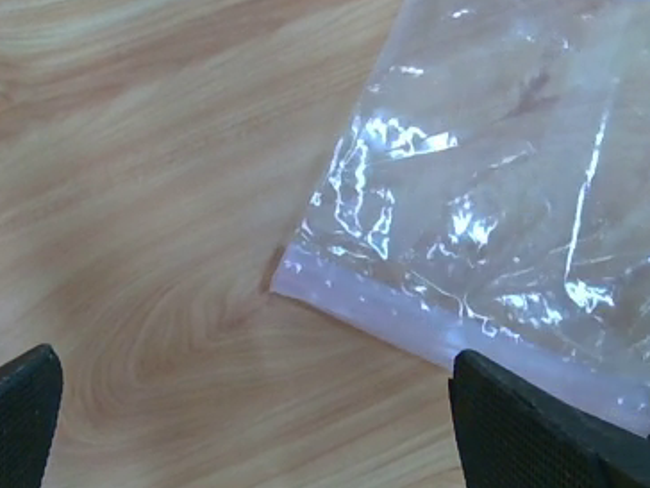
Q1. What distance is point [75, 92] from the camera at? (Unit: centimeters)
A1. approximately 22.6 centimeters

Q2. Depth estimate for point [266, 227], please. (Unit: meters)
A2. approximately 0.239 meters

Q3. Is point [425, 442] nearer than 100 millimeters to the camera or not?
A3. no

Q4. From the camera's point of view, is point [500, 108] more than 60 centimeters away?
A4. no

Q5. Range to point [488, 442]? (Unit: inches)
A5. approximately 5.0 inches

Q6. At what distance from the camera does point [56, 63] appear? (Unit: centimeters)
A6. approximately 22.5 centimeters

